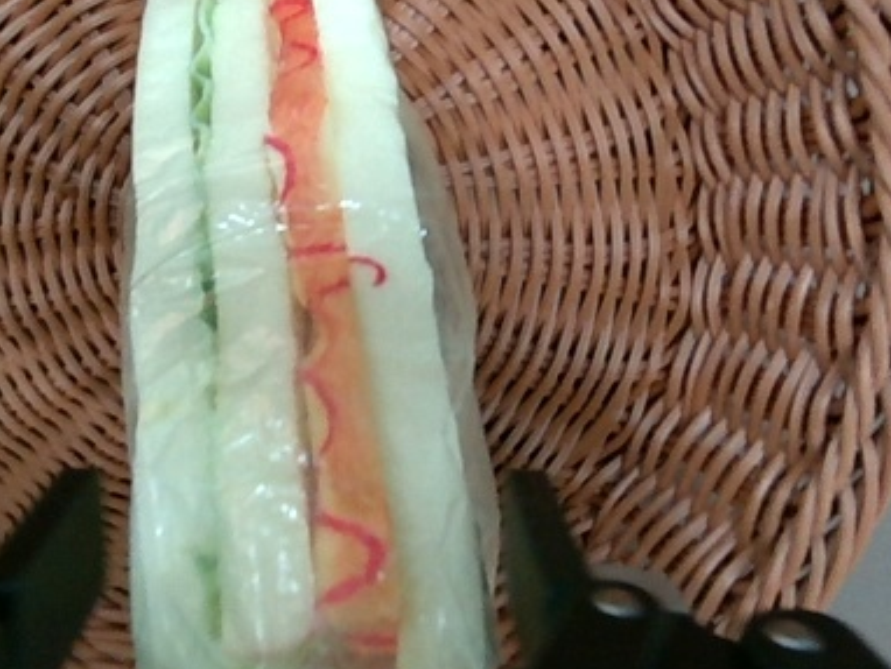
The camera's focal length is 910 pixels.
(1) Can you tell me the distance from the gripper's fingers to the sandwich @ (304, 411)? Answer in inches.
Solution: About 1.7 inches.
